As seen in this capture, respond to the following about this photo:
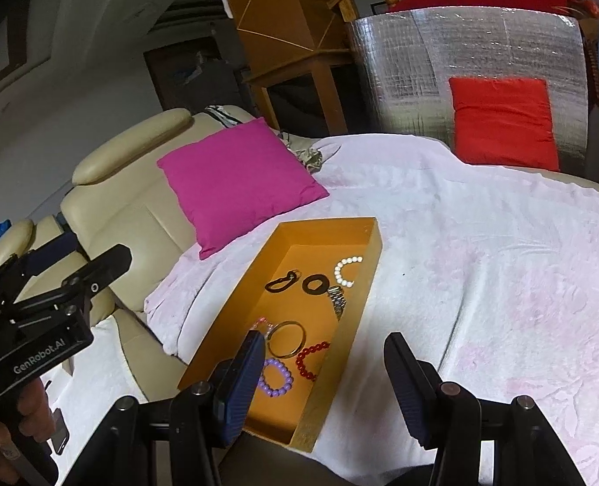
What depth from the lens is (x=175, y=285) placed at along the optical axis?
0.648 meters

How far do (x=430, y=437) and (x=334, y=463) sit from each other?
31.1 centimetres

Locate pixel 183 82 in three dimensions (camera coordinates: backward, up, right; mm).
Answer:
(-3686, 2761, -2018)

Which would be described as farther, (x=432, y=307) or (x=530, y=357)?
(x=432, y=307)

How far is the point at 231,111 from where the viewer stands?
112.4 centimetres

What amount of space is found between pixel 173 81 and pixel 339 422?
497.7cm

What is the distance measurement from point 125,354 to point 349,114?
1.204 m

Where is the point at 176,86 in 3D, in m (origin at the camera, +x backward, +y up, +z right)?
(-3.660, 2.671, -2.106)

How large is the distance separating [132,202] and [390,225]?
75.1 cm

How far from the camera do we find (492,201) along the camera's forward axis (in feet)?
1.584

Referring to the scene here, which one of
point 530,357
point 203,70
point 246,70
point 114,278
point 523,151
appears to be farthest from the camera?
point 246,70

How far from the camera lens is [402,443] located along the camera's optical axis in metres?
0.220

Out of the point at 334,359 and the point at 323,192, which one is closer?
the point at 334,359

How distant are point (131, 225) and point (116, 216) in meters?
0.085

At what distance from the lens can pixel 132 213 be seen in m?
0.709

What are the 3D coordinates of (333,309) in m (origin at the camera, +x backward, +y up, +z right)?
(-0.395, -0.100, 0.050)

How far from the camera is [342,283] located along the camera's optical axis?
1.391 feet

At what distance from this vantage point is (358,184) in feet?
2.513

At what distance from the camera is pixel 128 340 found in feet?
1.773

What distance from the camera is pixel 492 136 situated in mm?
700

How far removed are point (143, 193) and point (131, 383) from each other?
0.577 metres

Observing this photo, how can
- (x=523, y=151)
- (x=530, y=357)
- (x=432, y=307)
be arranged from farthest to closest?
1. (x=523, y=151)
2. (x=432, y=307)
3. (x=530, y=357)

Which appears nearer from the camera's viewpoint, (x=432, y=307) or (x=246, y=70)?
(x=432, y=307)
